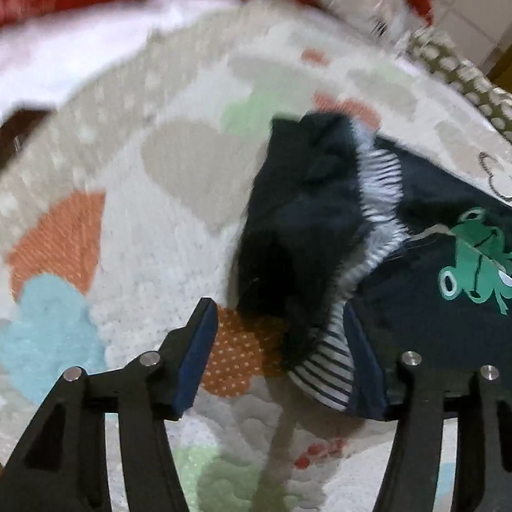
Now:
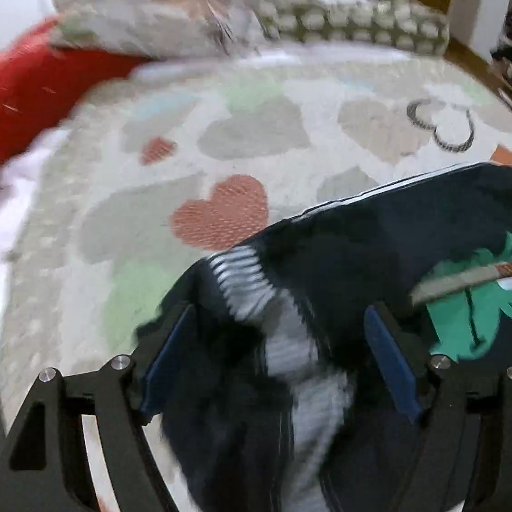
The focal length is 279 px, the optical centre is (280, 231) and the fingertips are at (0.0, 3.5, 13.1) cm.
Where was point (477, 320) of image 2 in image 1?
[479, 280]
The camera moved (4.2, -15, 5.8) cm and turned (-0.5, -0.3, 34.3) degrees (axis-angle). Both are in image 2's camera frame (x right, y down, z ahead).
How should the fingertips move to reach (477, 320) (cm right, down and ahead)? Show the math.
Same point in image 1: (479, 280)
Lens distortion: too large to triangulate
Depth ≈ 17.4 cm
Right of the camera ≈ 15.8 cm
Down from the camera ≈ 7.2 cm
Offset = (right, down, depth) - fingertips = (15.8, 7.2, 17.4) - (0.0, 3.5, 13.1) = (15.8, 3.7, 4.3) cm
Is that point where the fingertips would close? no
